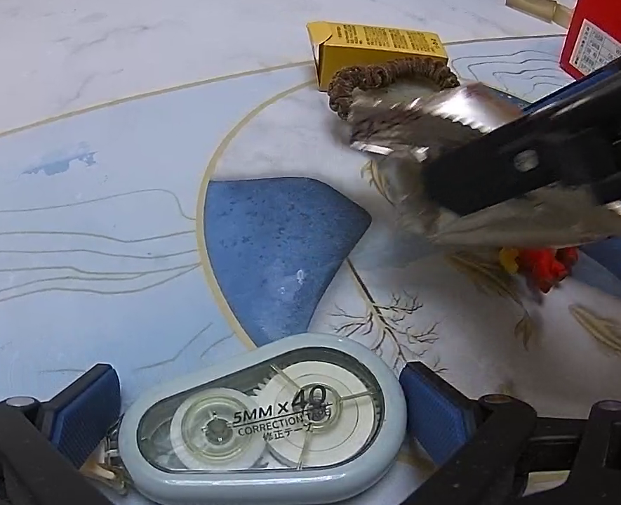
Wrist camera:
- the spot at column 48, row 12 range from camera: 35.1 cm
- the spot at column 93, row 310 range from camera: 17.9 cm
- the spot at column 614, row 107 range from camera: 8.0 cm
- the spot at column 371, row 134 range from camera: 16.1 cm
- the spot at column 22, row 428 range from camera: 8.2 cm
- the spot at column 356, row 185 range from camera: 23.7 cm
